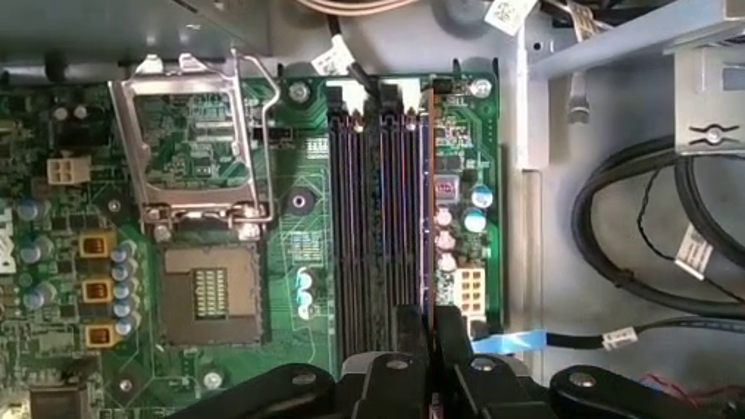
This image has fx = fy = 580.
What width must the gripper clear to close on the empty processor socket at <212, 281> (cm)? Format: JSON
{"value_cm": 4.0}

What distance separates the empty processor socket at <212, 281> from the camera (cm)? Format: JSON
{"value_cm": 23.4}

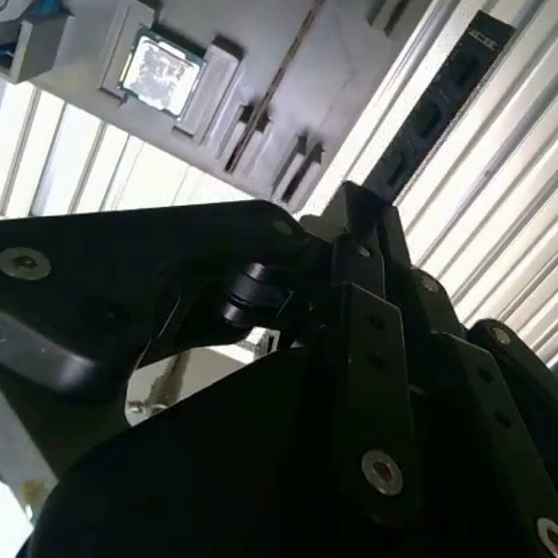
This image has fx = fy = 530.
What distance separates the ram at <447, 92> from the camera (cm)? Format: JSON
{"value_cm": 13.7}

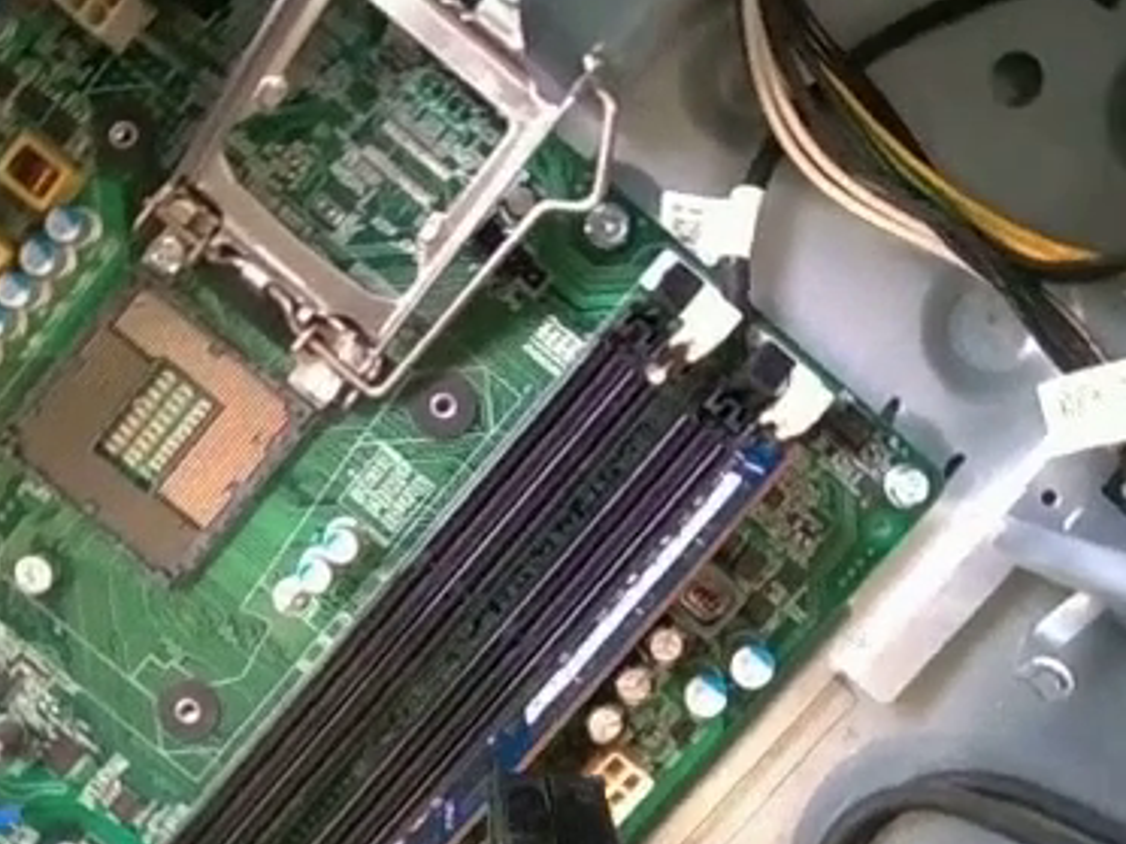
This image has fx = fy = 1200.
What distance separates the motherboard at <95, 216> from the camera (cm)? Format: JSON
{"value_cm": 21.4}

